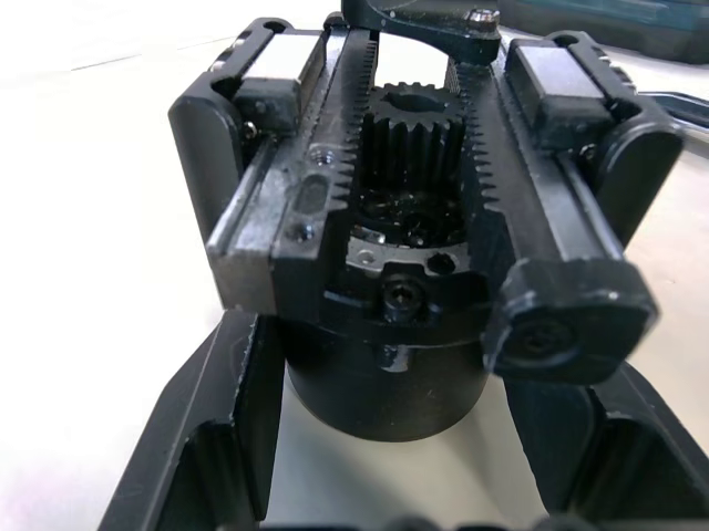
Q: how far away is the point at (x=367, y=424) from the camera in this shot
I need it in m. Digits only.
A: 0.082
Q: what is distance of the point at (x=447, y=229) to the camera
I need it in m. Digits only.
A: 0.068
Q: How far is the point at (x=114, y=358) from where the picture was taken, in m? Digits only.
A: 0.098
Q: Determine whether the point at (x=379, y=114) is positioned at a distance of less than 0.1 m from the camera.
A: yep
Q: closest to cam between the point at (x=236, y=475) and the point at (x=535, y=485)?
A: point at (x=236, y=475)
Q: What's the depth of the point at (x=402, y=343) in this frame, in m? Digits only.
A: 0.059
